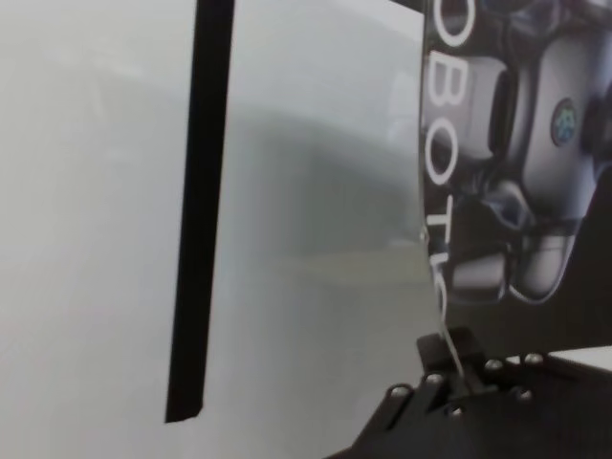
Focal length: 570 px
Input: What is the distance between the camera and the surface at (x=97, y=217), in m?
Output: roughly 0.200 meters
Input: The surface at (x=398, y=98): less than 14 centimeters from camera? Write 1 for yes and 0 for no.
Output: 0
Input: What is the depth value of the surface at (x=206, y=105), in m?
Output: roughly 0.217 meters
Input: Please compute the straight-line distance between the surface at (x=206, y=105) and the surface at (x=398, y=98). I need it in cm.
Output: roughly 10.5 centimeters
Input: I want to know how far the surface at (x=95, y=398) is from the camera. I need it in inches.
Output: roughly 8.4 inches
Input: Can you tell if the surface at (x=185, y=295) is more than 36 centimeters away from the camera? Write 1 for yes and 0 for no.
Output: 0
